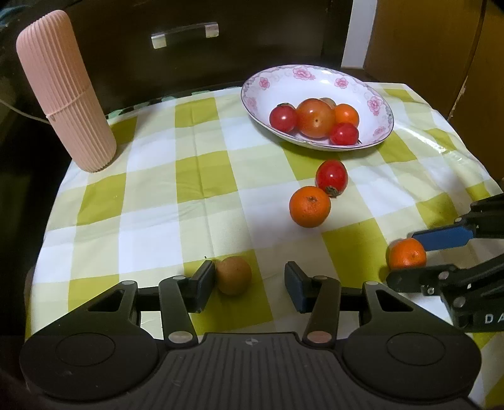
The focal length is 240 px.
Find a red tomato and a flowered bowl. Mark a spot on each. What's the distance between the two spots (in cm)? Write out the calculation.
Red tomato: at (332, 178), depth ≈ 19.3 cm
Flowered bowl: at (315, 83), depth ≈ 29.8 cm
Gap in the image plane ≈ 16.1 cm
Depth gap = 29.8 - 19.3 = 10.5 cm
Distance = √(gap in the image plane² + depth gap²) = √(16.1² + 10.5²) = 19.2 cm
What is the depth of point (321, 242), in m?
0.185
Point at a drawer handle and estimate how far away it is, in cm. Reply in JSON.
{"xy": [184, 34], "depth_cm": 23.8}
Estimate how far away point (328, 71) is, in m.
0.288
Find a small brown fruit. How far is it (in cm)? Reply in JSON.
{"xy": [233, 275], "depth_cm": 15.1}
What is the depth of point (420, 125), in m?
0.268
